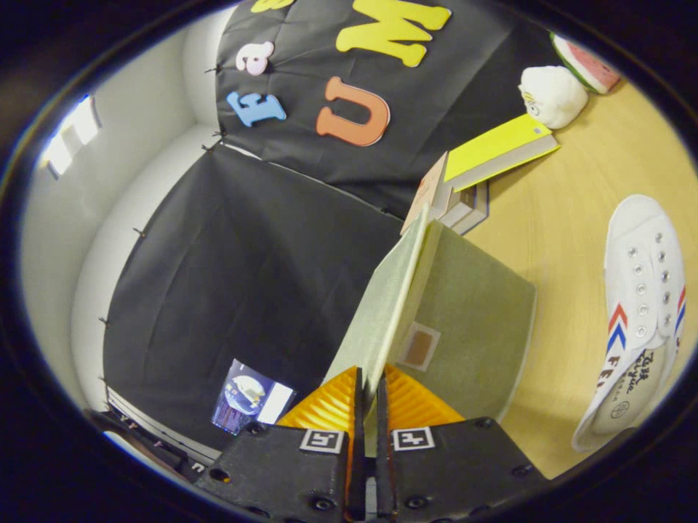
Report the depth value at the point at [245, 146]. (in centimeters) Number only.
115.4
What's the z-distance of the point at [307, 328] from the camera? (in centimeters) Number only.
101.7
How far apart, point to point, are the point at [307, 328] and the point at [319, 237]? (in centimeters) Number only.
48.2
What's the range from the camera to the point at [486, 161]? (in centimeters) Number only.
37.2
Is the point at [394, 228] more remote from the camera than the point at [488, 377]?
yes
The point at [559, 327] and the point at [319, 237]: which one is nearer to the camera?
point at [559, 327]
